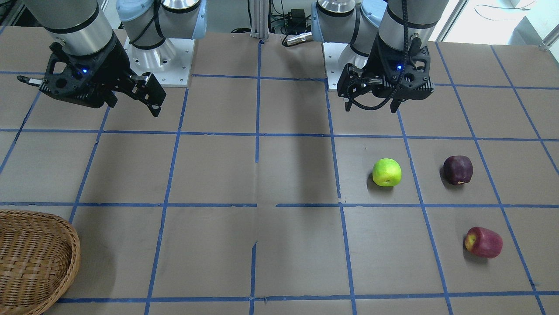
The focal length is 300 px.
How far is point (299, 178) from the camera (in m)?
0.90
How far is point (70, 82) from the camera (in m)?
0.42
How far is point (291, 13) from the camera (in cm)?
223.8
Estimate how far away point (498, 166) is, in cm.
95.0
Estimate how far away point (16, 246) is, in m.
0.75
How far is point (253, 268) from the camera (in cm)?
76.8
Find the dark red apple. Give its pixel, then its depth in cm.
(457, 169), 87.1 cm
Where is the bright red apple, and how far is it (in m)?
(483, 242), 0.762 m
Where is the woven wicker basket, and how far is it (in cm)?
(40, 253), 74.3 cm
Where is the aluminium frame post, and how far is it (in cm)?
(259, 8), 109.1 cm
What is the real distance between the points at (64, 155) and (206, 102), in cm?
44.8
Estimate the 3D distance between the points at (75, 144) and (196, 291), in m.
0.58
